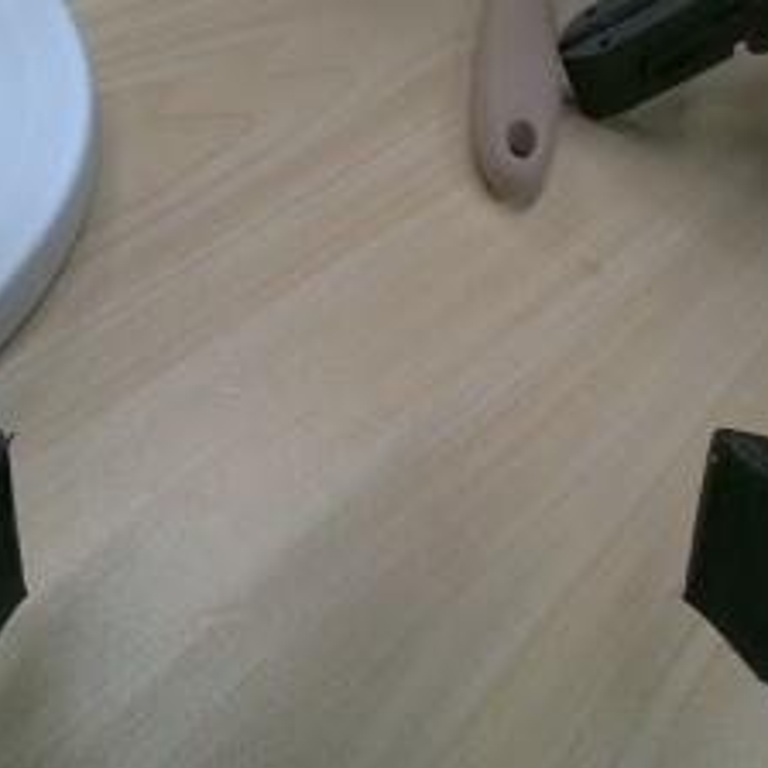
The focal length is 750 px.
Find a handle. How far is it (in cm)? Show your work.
Location: (516, 66)
Edge pixels: (476, 100), (558, 106)
Apparent span = sqrt((558 - 476)^2 + (106 - 100)^2) = 82 px
Real span ≈ 2.2 cm
Depth = focal length * real span / apparent span = 750 * 2.2 / 82 = 20.1 cm
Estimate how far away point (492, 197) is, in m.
0.189
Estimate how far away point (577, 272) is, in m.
0.180
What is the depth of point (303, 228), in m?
0.171
